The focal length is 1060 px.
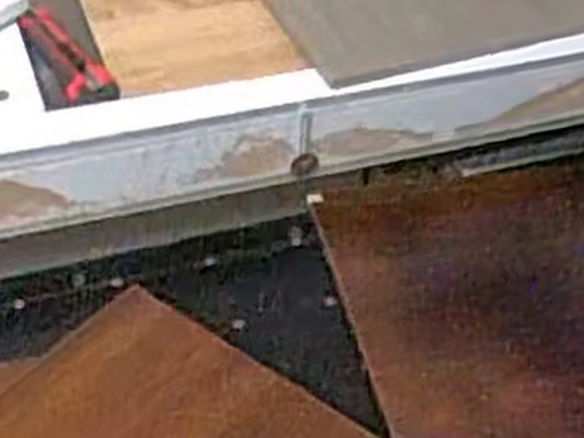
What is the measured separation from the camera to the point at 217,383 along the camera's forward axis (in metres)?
0.721

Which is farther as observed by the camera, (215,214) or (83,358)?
(215,214)

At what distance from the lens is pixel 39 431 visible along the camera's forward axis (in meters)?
0.676

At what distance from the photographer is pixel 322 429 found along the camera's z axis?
2.296ft

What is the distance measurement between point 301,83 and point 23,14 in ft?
0.767

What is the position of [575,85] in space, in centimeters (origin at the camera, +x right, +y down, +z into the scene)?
(26.2, -12.4, 97.5)

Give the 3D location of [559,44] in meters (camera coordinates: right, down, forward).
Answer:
(0.240, -0.157, 0.947)

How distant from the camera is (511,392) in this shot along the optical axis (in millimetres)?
819

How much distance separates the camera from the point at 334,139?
887 mm

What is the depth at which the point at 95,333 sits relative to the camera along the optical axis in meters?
0.737

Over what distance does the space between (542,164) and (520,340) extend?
25.1cm

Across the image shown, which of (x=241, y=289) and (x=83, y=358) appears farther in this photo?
(x=241, y=289)

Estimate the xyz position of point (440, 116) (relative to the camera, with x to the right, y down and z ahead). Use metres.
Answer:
(0.129, -0.089, 0.918)

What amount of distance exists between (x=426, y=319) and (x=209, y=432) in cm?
25.0

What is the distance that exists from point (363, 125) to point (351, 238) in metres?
0.107

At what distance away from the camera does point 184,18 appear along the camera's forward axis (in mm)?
941

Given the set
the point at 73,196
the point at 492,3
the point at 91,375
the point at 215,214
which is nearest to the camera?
the point at 91,375

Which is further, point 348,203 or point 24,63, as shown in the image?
point 348,203

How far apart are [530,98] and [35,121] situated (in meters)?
0.440

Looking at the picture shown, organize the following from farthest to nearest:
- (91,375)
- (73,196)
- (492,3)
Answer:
(492,3) → (73,196) → (91,375)

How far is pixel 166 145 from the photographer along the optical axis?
83.1 cm

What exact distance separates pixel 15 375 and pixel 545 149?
58.9cm

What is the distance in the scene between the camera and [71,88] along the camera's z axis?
2.778ft
